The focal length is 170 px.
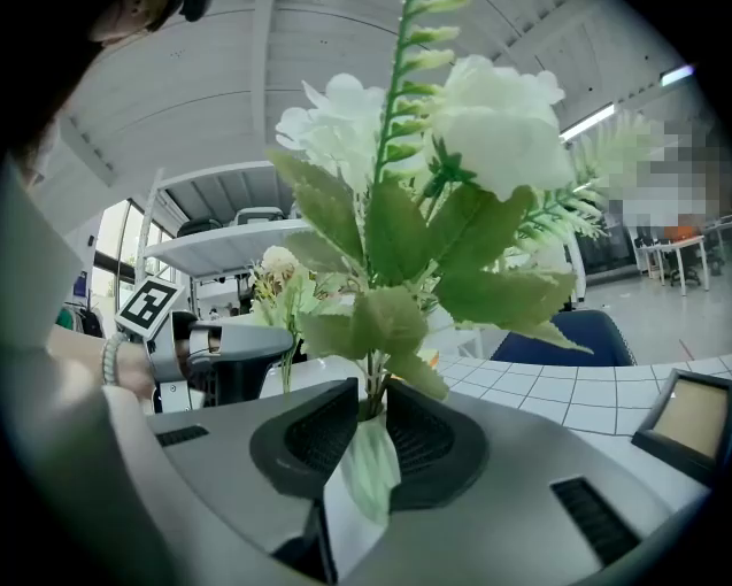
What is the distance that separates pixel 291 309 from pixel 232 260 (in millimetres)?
1142

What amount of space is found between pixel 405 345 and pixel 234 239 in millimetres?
981

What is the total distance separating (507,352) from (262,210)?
1.323m

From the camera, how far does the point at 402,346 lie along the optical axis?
94 millimetres

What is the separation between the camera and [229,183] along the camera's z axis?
0.822 metres

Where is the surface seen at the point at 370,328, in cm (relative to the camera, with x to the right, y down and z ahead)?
(0.3, 2.0, 9.5)

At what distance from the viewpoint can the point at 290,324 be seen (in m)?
0.200

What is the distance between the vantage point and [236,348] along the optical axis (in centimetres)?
14.4

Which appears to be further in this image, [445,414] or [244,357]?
[244,357]

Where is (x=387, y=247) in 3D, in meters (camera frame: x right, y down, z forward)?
(0.012, -0.026, 0.096)

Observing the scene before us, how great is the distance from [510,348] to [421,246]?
0.527 m

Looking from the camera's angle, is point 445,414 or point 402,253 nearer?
point 445,414

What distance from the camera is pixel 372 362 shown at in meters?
0.099

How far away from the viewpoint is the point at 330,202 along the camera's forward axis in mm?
98

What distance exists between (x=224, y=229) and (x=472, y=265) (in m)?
0.980

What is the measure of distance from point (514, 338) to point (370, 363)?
1.821 feet

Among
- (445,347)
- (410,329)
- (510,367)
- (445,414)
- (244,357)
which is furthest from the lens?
(445,347)

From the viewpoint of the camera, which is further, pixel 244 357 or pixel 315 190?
pixel 244 357

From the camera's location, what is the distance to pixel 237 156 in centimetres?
125.9

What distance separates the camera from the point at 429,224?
0.307 ft

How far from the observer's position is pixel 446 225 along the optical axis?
93mm

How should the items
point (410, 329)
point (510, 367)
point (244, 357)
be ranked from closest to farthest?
point (410, 329), point (244, 357), point (510, 367)

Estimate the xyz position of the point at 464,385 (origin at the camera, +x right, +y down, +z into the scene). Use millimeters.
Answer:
(207, 194, 308)
